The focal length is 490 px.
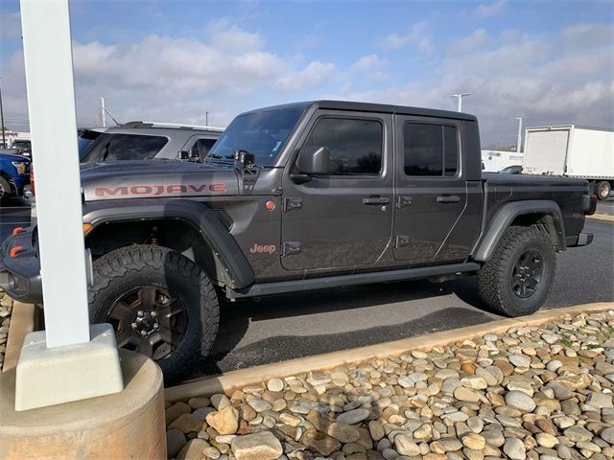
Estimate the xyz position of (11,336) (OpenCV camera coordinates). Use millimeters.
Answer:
(-2148, 779, 3600)

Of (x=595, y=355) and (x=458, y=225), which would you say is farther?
(x=458, y=225)

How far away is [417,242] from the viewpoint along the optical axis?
4.29m

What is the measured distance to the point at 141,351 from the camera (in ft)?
10.3

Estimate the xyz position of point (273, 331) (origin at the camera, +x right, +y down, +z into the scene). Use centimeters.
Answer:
(-30, 91, 443)

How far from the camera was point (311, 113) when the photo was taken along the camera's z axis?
382cm

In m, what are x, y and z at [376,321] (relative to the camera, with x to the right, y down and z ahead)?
(0.67, 0.88, 4.75)

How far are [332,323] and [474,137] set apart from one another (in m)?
2.24

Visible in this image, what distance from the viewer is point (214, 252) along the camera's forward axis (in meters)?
3.34

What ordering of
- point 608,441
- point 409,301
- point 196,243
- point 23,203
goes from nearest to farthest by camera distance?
point 608,441, point 196,243, point 409,301, point 23,203

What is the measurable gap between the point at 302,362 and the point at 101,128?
18.4 feet

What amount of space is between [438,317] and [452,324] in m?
0.21

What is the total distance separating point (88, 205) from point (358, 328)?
2596 millimetres

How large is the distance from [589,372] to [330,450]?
2.09 m

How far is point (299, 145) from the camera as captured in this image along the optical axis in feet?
12.3

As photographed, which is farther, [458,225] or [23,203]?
[23,203]

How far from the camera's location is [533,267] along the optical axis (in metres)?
4.99

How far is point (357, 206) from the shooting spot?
12.9 ft

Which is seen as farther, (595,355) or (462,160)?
(462,160)

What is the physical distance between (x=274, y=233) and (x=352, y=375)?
1126 millimetres

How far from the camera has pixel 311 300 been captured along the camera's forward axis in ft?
17.5

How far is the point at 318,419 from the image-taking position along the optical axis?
9.09 ft

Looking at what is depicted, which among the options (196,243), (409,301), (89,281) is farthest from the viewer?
(409,301)
